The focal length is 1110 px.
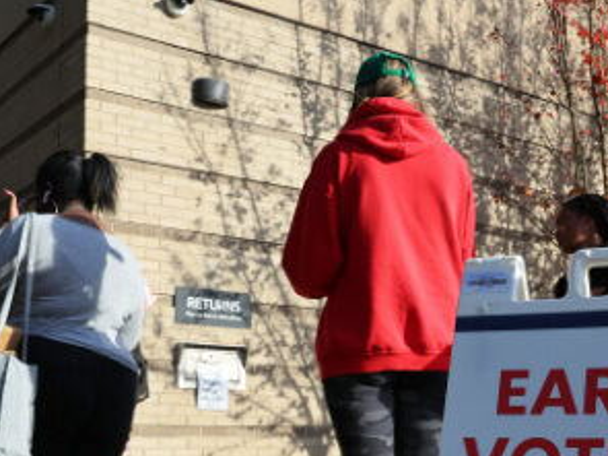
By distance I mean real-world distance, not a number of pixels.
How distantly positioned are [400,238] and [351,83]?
21.0ft

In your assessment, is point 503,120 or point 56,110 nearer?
point 56,110

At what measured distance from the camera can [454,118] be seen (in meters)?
10.3

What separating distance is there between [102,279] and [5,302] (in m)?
0.37

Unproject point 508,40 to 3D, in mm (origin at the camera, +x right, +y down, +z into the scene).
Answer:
(1994, -1835, 10762)

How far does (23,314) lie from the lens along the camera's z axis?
3877 mm

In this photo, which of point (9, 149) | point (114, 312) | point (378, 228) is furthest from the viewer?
point (9, 149)

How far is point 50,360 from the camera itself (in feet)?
12.6

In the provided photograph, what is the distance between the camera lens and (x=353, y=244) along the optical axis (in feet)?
11.3

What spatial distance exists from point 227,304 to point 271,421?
1015 millimetres

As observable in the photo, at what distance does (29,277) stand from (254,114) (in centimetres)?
523

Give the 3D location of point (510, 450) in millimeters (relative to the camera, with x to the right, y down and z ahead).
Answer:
(476, 515, 2531)

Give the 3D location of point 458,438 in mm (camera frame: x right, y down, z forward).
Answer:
(369, 502, 2624)

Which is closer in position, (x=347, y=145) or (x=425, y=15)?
(x=347, y=145)

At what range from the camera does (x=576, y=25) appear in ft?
35.2

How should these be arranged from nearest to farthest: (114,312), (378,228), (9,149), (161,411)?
1. (378,228)
2. (114,312)
3. (161,411)
4. (9,149)

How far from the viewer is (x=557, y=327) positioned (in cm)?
257

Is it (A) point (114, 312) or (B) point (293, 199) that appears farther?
(B) point (293, 199)

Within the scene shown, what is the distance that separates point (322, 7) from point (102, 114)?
234 centimetres

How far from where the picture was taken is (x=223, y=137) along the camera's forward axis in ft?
28.7

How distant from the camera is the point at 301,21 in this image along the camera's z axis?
9.31 m

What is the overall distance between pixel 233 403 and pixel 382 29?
3560 millimetres

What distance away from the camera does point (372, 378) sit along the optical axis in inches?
128
